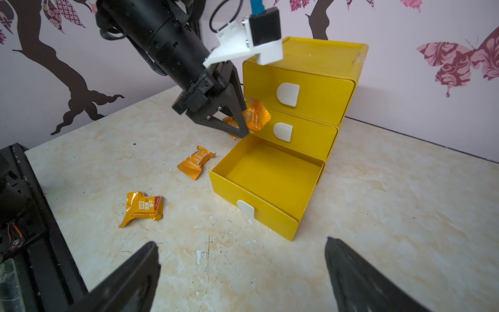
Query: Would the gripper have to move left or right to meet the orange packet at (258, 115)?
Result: right
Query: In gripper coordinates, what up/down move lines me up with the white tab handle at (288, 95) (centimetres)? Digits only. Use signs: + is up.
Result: 3.3
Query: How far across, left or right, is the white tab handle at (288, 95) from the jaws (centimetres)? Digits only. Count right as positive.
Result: 7.4
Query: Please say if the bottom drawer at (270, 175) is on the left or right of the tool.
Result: right
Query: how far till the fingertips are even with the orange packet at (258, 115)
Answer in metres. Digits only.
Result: 0.192
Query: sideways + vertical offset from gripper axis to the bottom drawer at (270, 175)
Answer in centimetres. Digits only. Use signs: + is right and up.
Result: [6.0, -14.8]
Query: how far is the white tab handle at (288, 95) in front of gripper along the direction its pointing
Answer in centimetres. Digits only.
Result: 24.7
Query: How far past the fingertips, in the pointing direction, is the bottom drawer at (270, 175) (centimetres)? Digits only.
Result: 28.7
